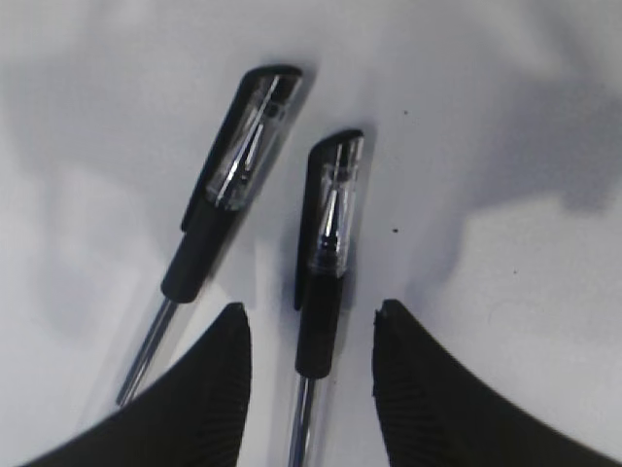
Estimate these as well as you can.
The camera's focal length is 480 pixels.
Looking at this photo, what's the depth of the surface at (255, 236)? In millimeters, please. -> 132 mm.
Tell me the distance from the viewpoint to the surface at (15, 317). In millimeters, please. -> 150 mm.
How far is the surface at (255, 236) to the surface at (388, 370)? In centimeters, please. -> 5.2 cm.
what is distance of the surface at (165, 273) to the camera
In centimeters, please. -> 13.8 cm.
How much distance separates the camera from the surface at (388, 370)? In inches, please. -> 4.0 in.
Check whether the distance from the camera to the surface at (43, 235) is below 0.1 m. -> No.
